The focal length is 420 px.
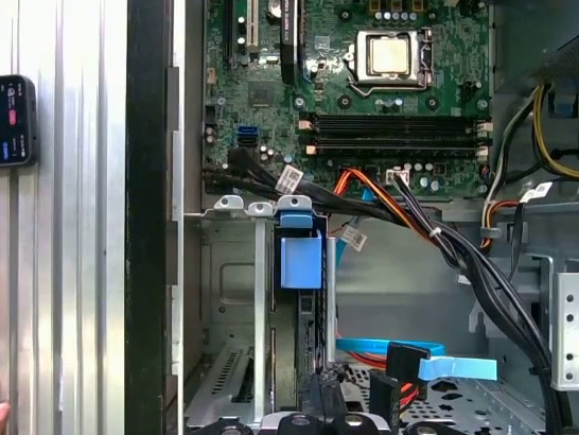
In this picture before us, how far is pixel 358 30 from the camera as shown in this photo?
0.36 m

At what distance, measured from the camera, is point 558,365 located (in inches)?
8.32

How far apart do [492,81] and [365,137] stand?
128 millimetres

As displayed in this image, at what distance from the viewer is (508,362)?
0.33m

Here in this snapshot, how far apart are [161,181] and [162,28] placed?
0.245 feet

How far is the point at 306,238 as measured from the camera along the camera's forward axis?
0.722 feet

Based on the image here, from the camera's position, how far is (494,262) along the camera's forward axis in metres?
0.32

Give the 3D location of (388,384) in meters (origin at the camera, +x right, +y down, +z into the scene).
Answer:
(0.044, 0.074, 0.183)

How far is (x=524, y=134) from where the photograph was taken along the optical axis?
0.37 m

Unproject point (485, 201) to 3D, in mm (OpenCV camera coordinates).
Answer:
(165, -14, 352)

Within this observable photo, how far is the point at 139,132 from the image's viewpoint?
20.3cm

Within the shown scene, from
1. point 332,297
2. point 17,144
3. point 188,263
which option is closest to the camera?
point 332,297

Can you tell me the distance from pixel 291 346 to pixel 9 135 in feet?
1.04

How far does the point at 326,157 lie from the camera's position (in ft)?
1.18

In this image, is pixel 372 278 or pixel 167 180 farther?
pixel 372 278

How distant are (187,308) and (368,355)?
0.14 metres

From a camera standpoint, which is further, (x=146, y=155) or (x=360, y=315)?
(x=360, y=315)

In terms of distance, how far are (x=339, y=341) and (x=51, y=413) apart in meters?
0.29

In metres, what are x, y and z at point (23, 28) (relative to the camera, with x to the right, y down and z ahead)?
(-0.241, -0.171, 0.382)

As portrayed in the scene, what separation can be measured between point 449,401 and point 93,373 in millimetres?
304

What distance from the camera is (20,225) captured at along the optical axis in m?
0.38

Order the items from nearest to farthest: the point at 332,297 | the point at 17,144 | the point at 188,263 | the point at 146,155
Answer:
1. the point at 146,155
2. the point at 332,297
3. the point at 188,263
4. the point at 17,144

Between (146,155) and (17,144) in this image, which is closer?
(146,155)
